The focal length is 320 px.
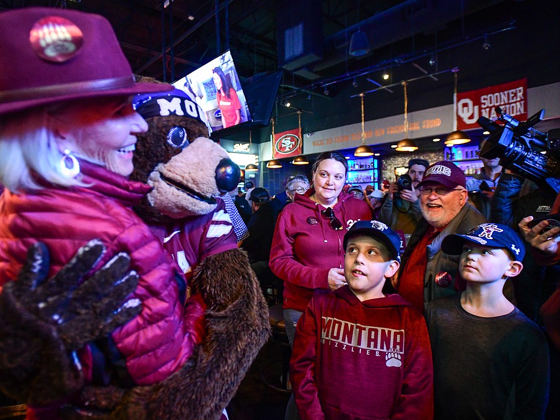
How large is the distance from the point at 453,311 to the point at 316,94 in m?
8.68

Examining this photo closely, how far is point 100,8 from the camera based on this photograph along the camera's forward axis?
6521 millimetres

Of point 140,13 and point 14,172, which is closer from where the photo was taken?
point 14,172

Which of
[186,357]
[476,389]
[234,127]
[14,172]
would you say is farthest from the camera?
[234,127]

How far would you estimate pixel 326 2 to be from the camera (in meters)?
7.97

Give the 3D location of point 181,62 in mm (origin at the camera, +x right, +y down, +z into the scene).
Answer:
(-2589, -3864, 8418)

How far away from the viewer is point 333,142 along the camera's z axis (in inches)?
399

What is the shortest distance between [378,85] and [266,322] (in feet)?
30.1

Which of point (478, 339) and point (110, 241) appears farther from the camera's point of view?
point (478, 339)

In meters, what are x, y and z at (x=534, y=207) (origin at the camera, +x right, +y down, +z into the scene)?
(1.80, -0.01, 2.39)

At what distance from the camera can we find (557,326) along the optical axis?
139 centimetres

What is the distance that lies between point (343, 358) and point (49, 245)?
1180mm

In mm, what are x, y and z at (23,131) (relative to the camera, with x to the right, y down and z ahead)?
(-507, -155, 620)

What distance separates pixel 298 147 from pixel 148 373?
10.7m

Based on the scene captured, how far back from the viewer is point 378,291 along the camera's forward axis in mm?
1470

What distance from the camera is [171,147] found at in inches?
33.8

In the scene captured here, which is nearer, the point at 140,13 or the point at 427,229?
the point at 427,229

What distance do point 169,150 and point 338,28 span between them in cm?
970

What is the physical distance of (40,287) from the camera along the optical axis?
0.55 m

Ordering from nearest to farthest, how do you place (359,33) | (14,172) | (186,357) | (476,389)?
(14,172) → (186,357) → (476,389) → (359,33)

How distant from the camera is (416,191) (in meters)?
3.05

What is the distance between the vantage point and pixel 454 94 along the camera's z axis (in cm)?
765

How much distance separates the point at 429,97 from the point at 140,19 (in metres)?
7.04
